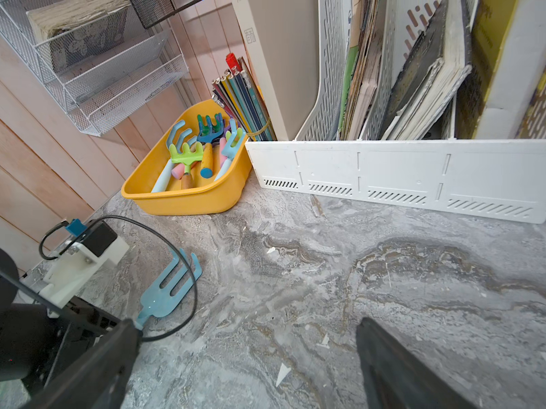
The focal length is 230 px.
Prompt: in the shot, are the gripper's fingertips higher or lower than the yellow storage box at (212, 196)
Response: Lower.

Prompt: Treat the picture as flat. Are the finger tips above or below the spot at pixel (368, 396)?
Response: Above.

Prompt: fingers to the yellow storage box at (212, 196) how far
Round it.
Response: Around 29 cm.

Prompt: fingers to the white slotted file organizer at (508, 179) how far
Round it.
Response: Around 28 cm.

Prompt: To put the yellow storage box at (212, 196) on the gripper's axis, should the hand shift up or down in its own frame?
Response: Down.

